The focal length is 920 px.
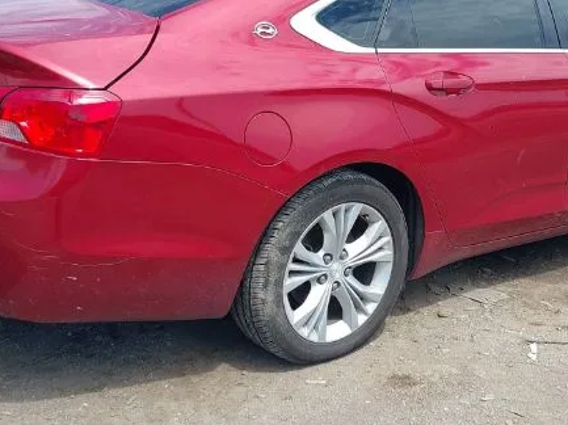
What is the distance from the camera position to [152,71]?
2.90m

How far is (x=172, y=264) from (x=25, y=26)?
91cm

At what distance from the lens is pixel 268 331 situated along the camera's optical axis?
131 inches

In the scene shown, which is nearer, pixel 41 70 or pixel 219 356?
pixel 41 70

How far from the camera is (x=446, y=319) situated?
403cm

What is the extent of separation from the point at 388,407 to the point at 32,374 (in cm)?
128

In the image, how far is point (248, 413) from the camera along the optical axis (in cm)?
321

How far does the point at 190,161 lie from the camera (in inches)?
116

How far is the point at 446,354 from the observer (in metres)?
3.71

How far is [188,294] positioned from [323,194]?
0.59 m

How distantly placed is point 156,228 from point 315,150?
616mm

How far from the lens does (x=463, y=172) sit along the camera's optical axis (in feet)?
12.2

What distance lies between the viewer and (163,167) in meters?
2.90

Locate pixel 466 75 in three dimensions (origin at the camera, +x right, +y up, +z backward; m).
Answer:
(0.73, 0.55, -3.65)

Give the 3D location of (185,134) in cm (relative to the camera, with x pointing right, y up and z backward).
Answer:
(-31, 25, -291)

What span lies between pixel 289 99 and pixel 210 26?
1.17 feet

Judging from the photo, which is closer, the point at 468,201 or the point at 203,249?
the point at 203,249

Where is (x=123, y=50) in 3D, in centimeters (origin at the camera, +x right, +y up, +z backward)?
(-50, 51, -291)

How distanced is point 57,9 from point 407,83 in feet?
4.28

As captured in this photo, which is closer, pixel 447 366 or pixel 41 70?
pixel 41 70

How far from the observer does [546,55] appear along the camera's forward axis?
13.1 feet
